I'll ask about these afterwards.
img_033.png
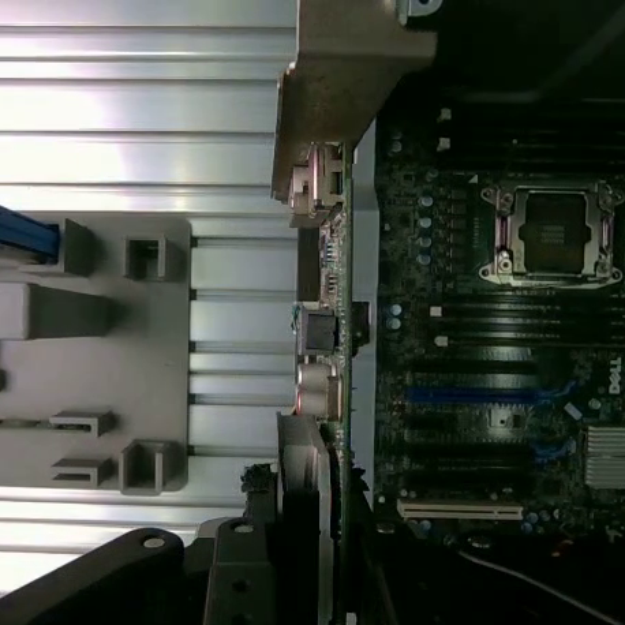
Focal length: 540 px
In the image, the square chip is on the right.
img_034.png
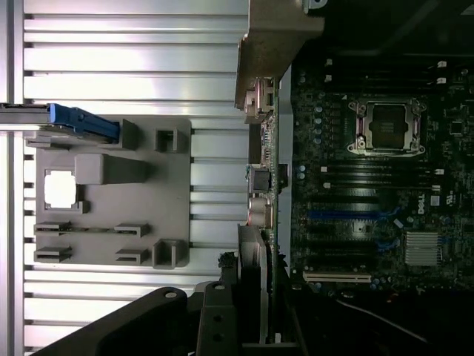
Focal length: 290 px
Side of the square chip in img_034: right.
